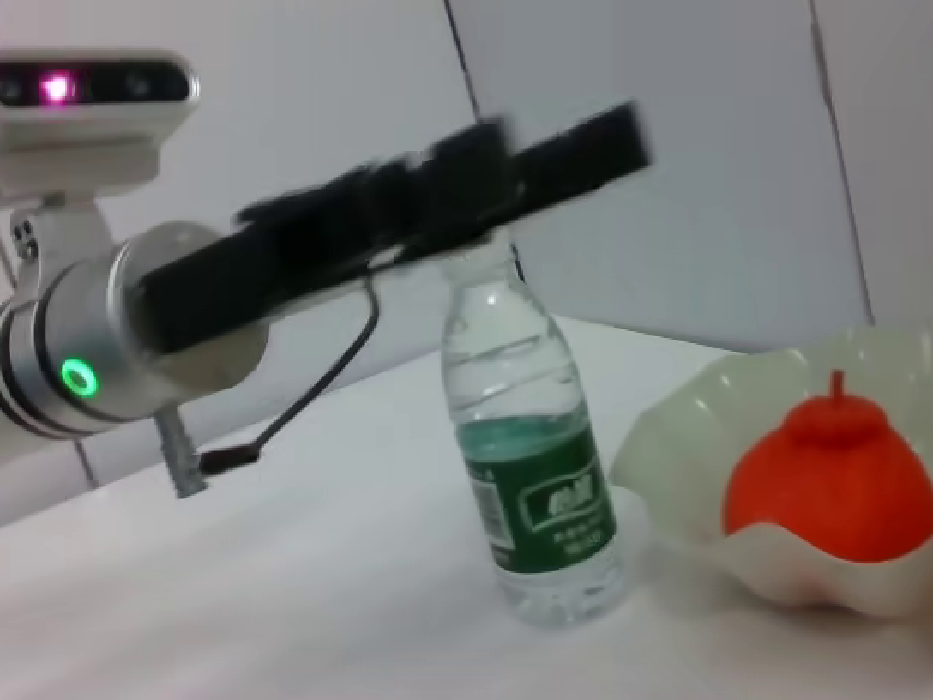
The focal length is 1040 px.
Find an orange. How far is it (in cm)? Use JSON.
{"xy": [834, 481], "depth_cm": 41.0}
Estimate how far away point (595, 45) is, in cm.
76.2
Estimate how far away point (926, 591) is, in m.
0.38
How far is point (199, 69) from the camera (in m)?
0.83
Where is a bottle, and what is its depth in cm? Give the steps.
Location: (530, 470)
Edge pixels: (461, 450), (588, 413)
Size in pixels = √((588 − 461)² + (450 − 413)²) = 132 px
Real size ≈ 5.8 cm
Distance = focal length × real size / size in pixels = 1040 × 5.8 / 132 = 45.7 cm
